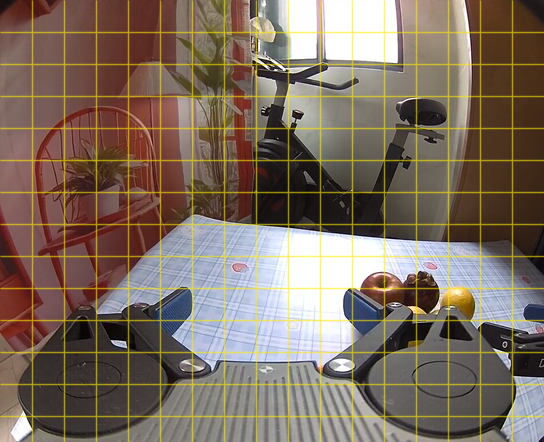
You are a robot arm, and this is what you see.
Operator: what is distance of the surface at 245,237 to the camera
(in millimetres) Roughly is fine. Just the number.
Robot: 509
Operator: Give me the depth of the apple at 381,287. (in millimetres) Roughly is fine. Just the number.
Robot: 291
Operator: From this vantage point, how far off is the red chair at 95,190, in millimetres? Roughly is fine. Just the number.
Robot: 623
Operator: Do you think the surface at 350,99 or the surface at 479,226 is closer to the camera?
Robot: surface at 479,226
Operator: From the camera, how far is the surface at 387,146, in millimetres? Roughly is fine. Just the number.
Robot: 1123
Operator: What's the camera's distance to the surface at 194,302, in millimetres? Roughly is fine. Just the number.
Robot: 342
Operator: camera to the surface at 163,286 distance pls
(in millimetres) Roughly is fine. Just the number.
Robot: 368
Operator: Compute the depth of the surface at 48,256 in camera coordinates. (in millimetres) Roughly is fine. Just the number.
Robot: 533
